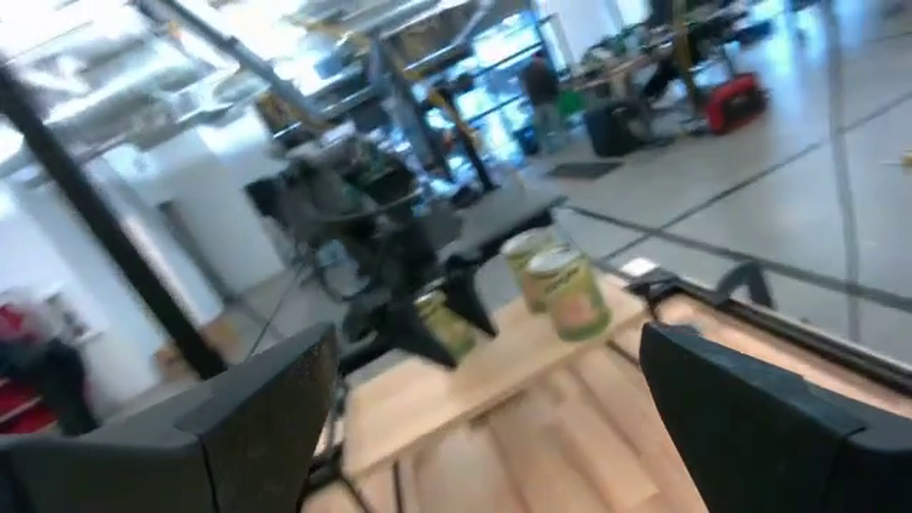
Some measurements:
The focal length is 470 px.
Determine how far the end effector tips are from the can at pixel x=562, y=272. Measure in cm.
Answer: 41.4 cm
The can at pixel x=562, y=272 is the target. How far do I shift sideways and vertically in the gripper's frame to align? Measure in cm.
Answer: 10.9 cm right, then 13.5 cm down
